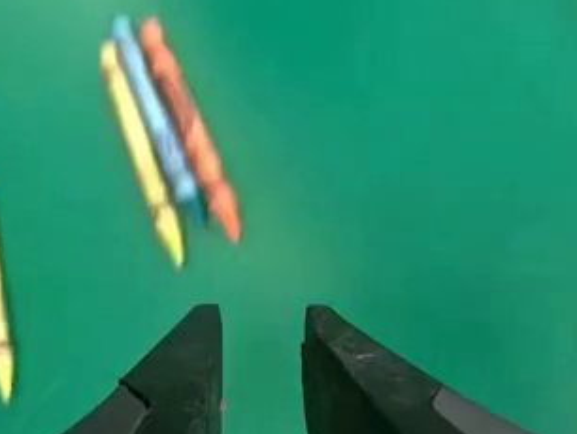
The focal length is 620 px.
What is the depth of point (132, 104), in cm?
23.9
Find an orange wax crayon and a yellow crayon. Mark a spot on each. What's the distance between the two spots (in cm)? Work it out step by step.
Orange wax crayon: pixel (163, 61), depth ~ 23.7 cm
Yellow crayon: pixel (163, 210), depth ~ 22.9 cm
Difference in the image plane ~ 5.8 cm
Depth difference = 23.7 - 22.9 = 0.8 cm
Straight-line distance = sqrt(difference in the image plane**2 + depth difference**2) = sqrt(5.8**2 + 0.8**2) = 5.9 cm
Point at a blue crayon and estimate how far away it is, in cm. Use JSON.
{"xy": [170, 155], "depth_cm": 23.0}
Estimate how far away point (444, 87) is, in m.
0.212
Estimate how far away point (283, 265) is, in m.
0.221
